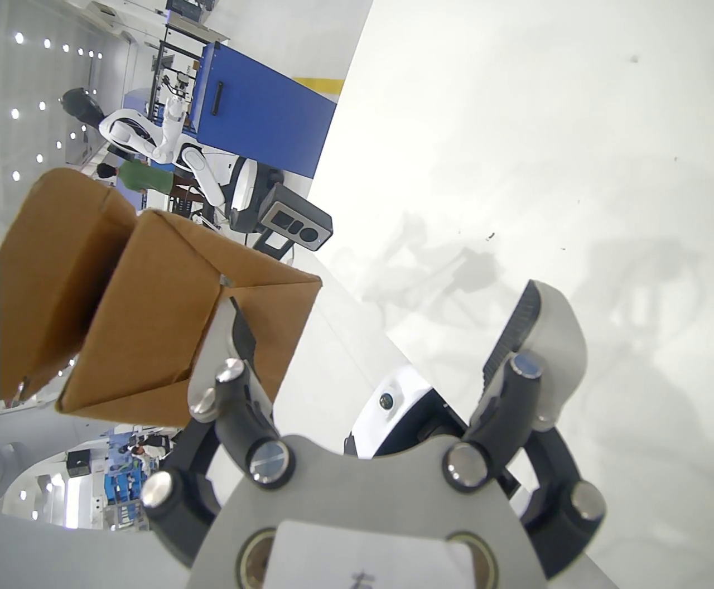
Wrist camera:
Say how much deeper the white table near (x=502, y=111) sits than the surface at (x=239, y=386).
24.1 cm.

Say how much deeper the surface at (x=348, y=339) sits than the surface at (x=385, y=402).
81.5 cm.

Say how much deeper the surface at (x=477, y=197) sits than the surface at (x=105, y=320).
24.3 cm.

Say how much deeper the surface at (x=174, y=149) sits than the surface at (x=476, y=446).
197.1 cm.

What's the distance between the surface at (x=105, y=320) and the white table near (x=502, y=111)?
41.0 cm.

